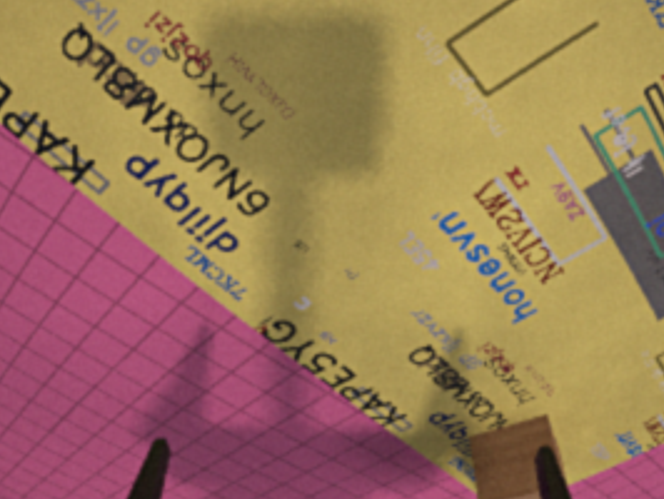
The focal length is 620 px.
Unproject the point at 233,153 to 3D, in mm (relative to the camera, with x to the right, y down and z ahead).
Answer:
(-29, -28, 179)

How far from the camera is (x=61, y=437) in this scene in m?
0.283

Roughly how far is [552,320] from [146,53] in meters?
0.166

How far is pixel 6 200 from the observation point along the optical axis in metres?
0.192

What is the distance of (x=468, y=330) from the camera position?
0.223 metres

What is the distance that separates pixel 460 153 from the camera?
177mm

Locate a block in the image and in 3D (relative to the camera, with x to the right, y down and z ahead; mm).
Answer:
(512, 475), at (76, 94, 241)

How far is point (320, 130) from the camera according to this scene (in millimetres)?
174

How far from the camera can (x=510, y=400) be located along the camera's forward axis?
0.818 feet

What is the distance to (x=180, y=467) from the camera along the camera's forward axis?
0.963ft

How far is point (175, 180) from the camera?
0.186 m

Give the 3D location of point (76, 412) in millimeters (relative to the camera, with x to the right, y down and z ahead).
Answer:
(-120, 76, 268)
